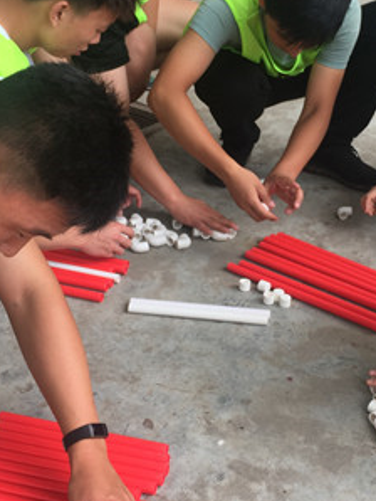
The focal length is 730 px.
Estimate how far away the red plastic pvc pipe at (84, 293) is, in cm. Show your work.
Opposite edges: (61, 289), (104, 298)
Real size ~ 14.2 cm
Apparent size = sqrt((104 - 61)**2 + (298 - 289)**2) = 44 px
Depth = focal length * real size / apparent size = 730 * 14.2 / 44 = 235.6 cm
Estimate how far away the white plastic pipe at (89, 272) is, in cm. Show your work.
Opposite edges: (48, 262), (121, 279)
Real size ~ 24.8 cm
Apparent size = sqrt((121 - 48)**2 + (279 - 262)**2) = 75 px
Depth = focal length * real size / apparent size = 730 * 24.8 / 75 = 241.4 cm
